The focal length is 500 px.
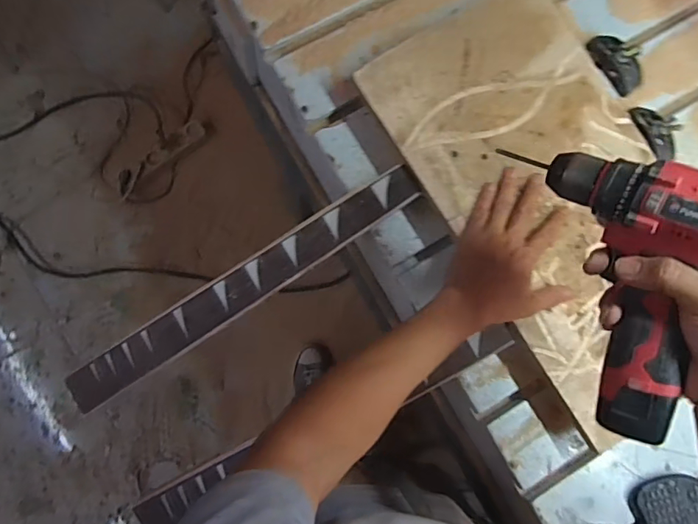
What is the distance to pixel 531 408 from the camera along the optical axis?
60.2cm

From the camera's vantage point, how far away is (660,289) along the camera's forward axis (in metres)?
0.34

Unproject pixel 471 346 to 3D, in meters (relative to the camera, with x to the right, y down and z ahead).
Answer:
(0.141, 0.097, 0.573)

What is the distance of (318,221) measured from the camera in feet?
1.95

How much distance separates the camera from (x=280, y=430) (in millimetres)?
396

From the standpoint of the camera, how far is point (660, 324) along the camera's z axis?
353 mm

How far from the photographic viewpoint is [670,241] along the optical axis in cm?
35.1

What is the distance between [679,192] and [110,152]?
1388 mm

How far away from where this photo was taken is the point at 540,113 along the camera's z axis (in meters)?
0.59

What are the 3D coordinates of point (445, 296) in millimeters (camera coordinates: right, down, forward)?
(97, 35, 500)

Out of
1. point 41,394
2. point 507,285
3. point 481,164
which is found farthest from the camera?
point 41,394

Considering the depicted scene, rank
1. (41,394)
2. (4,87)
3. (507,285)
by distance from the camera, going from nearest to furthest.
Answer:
(507,285), (41,394), (4,87)

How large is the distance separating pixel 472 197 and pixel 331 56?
252 millimetres

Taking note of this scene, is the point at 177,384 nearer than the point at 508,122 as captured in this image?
No

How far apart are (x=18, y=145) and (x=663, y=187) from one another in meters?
1.51

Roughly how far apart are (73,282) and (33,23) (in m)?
0.74

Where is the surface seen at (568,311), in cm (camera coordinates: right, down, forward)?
(25.0, 5.7, 56.9)

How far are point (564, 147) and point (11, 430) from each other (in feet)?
4.64

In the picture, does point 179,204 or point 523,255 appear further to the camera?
point 179,204

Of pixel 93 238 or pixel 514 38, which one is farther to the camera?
pixel 93 238

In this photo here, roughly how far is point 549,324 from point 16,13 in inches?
61.88

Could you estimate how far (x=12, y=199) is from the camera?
4.354 feet

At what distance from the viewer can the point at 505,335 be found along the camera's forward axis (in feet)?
1.90
